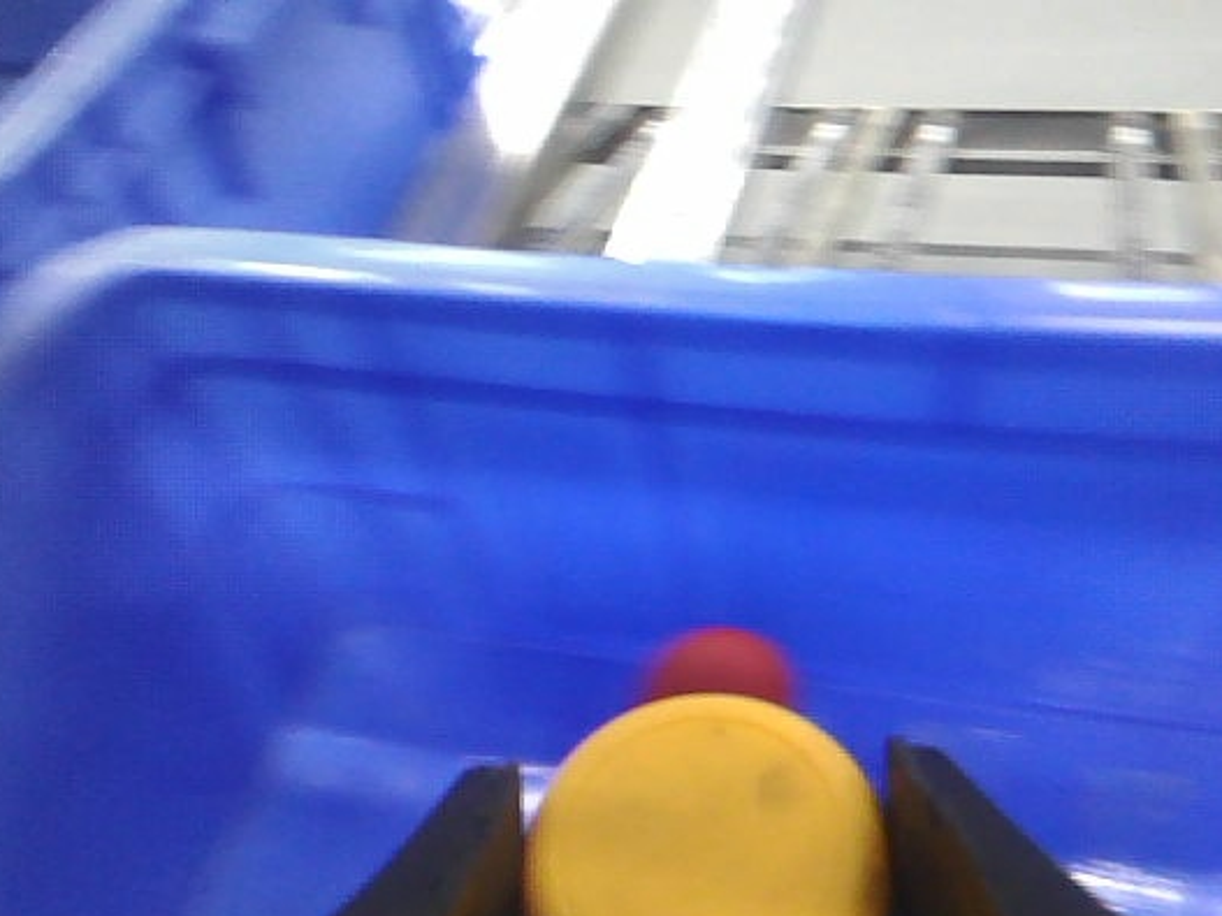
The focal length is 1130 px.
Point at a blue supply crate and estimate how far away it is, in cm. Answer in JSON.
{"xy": [325, 522], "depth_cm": 33.1}
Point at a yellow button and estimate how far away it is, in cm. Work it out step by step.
Pixel: (706, 875)
Opposite edges: (527, 880), (886, 880)
Size in pixels = 886 - 527 = 359 px
Real size ≈ 3.2 cm
Depth = focal length · real size / size in pixels = 1130 · 3.2 / 359 = 10.1 cm
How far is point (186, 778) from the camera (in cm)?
31.9
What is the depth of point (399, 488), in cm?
30.7
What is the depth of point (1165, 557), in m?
0.26
